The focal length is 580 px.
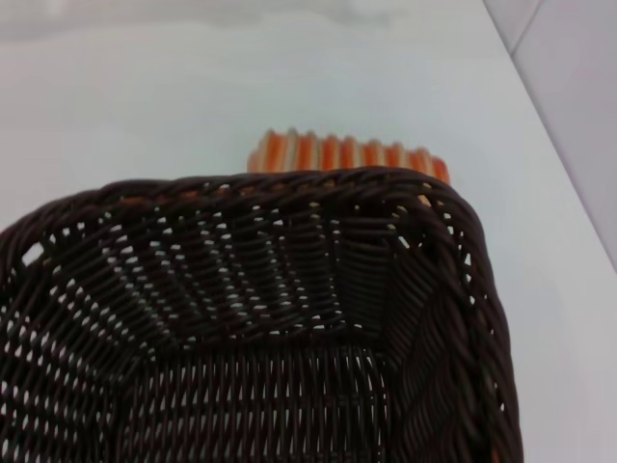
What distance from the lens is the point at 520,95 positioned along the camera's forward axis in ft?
1.834

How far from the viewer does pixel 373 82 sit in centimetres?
52.3

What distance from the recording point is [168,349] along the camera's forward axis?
0.327 meters

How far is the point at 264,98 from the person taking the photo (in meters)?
0.478

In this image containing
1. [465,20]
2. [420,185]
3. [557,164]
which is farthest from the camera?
[465,20]

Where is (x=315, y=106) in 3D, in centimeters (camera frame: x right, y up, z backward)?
(0.1, 10.5, -48.6)

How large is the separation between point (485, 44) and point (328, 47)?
0.570 feet

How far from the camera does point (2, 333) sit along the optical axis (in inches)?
9.62

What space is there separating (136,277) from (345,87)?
293mm

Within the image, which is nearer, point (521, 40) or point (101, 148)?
point (101, 148)

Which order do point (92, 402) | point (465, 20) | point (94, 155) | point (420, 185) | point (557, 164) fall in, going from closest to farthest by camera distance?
point (420, 185) → point (92, 402) → point (94, 155) → point (557, 164) → point (465, 20)

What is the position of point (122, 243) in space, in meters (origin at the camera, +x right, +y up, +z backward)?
(-0.087, -0.005, -0.265)

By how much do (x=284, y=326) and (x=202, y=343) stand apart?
4.7 cm

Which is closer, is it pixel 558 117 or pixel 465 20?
pixel 558 117

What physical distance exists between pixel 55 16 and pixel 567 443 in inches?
19.35

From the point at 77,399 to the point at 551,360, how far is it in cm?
28.6

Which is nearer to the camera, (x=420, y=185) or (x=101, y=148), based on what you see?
(x=420, y=185)

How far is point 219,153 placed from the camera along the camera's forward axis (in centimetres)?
43.1

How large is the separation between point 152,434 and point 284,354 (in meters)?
0.080

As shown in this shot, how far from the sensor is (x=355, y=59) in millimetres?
538

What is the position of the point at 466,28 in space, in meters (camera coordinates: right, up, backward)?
(0.157, 0.213, -0.612)

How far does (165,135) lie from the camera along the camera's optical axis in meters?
0.430

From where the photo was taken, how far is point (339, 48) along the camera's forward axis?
0.543m
